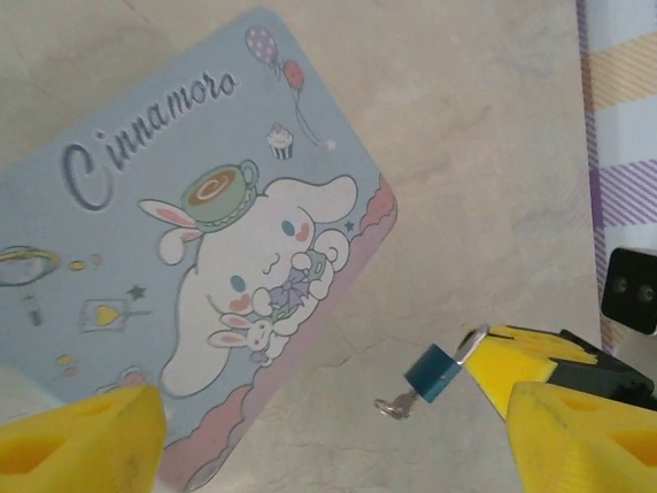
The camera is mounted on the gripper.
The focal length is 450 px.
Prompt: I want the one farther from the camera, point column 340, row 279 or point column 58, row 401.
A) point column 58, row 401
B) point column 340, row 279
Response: B

